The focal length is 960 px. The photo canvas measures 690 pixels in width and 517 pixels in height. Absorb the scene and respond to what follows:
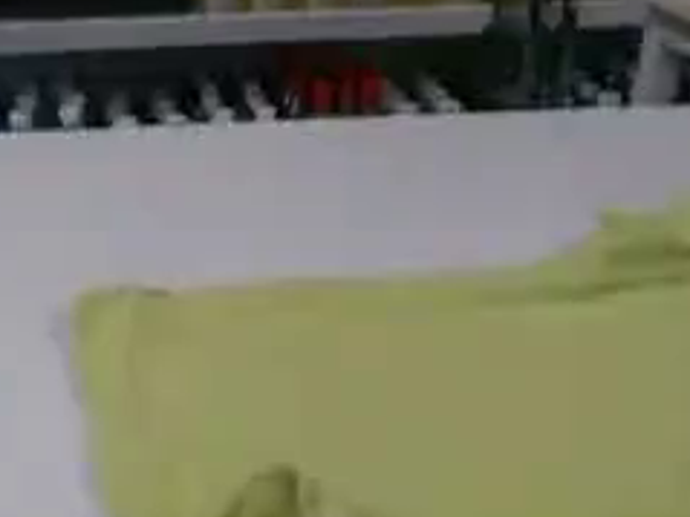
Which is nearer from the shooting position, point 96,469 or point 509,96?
point 96,469

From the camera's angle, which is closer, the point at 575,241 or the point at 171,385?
the point at 171,385

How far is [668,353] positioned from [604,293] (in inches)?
2.23

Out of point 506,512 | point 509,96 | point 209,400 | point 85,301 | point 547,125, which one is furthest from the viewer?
point 509,96

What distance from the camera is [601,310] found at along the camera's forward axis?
17.70 inches

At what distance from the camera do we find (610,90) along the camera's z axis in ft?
5.27

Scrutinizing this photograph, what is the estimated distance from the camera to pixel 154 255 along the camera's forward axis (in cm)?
51.0

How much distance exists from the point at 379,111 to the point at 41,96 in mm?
522

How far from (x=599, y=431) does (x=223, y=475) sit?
0.14 m

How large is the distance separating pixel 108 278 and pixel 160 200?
0.11 m

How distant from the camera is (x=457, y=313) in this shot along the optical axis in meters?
0.44

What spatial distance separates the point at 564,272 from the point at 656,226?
73mm

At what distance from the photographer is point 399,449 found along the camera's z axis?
35.2 centimetres

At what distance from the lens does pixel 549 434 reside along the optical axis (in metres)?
0.36

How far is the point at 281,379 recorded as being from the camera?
1.273 ft

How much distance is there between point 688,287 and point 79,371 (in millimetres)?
285

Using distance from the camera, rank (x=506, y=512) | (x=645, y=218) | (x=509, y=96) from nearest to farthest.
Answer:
(x=506, y=512), (x=645, y=218), (x=509, y=96)

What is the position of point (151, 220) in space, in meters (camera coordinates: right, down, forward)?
(-0.113, -0.022, 0.549)

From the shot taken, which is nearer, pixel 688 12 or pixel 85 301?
pixel 85 301

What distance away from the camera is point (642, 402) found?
1.262 ft

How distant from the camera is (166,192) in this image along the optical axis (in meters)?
0.59

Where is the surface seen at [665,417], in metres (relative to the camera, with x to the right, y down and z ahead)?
(0.119, 0.061, 0.377)

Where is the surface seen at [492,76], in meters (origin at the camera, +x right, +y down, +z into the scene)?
(0.210, -0.265, 1.492)
